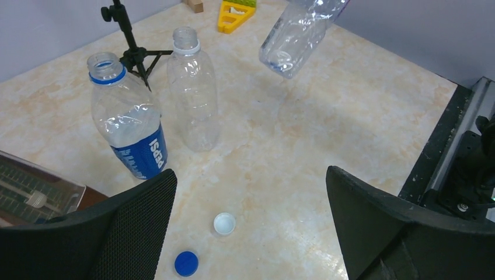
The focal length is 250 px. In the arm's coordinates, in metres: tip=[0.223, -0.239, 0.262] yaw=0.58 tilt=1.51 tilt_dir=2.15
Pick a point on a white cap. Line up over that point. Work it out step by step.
White cap: at (224, 221)
Going straight down, the gripper lands at: (242, 261)
Offset right in the picture ≈ -0.028 m
Offset up in the picture ≈ 0.051 m
Picture right, in the arm's axes = (cos(yaw), sin(yaw)) = (cos(0.58), sin(0.58)) = (0.836, 0.548)
Picture up, in the arm's axes = (-sin(yaw), cos(yaw)) = (-0.548, 0.836)
Move = offset right × picture right + offset up × picture up = -0.028 × (0.836, 0.548) + 0.051 × (-0.548, 0.836) = (-0.051, 0.027) m
New position = tip + move = (0.223, -0.239) + (-0.051, 0.027) = (0.172, -0.212) m
Distance to move = √((-0.051)² + 0.027²) = 0.058 m
Lined up already (within 0.02 m)? 0.058 ≥ 0.02, so no
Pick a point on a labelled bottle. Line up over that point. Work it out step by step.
Labelled bottle: at (126, 112)
Going straight down, the gripper lands at: (242, 261)
Offset right in the picture ≈ -0.122 m
Offset up in the picture ≈ 0.098 m
Picture right, in the arm's axes = (cos(yaw), sin(yaw)) = (cos(0.58), sin(0.58)) = (0.836, 0.548)
Picture up, in the arm's axes = (-sin(yaw), cos(yaw)) = (-0.548, 0.836)
Move = offset right × picture right + offset up × picture up = -0.122 × (0.836, 0.548) + 0.098 × (-0.548, 0.836) = (-0.156, 0.015) m
New position = tip + move = (0.223, -0.239) + (-0.156, 0.015) = (0.067, -0.224) m
Distance to move = √((-0.156)² + 0.015²) = 0.157 m
Lined up already (within 0.02 m)? 0.157 ≥ 0.02, so no
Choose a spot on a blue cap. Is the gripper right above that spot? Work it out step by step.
Blue cap: at (186, 261)
Going straight down, the gripper lands at: (242, 261)
Offset right in the picture ≈ -0.074 m
Offset up in the picture ≈ -0.004 m
Picture right, in the arm's axes = (cos(yaw), sin(yaw)) = (cos(0.58), sin(0.58)) = (0.836, 0.548)
Picture up, in the arm's axes = (-sin(yaw), cos(yaw)) = (-0.548, 0.836)
Move = offset right × picture right + offset up × picture up = -0.074 × (0.836, 0.548) + (-0.004) × (-0.548, 0.836) = (-0.060, -0.044) m
New position = tip + move = (0.223, -0.239) + (-0.060, -0.044) = (0.163, -0.283) m
Distance to move = √((-0.060)² + (-0.044)²) = 0.074 m
Lined up (within 0.02 m)? 0.074 ≥ 0.02, so no
